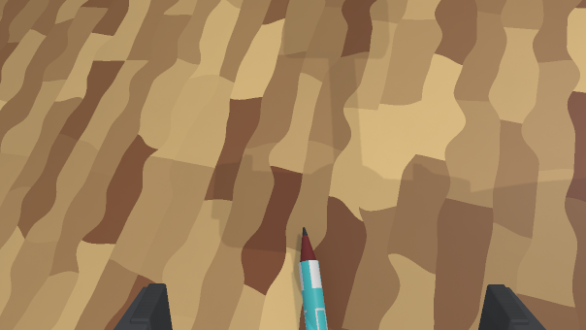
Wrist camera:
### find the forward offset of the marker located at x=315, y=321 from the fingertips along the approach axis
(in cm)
~8.3 cm

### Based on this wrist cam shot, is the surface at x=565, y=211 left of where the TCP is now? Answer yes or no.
No

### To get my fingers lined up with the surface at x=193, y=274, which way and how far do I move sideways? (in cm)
Left: 7.7 cm

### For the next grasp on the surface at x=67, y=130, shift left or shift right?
Left

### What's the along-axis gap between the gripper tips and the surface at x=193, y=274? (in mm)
~123 mm

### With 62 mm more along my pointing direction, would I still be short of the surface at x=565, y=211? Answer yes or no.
Yes

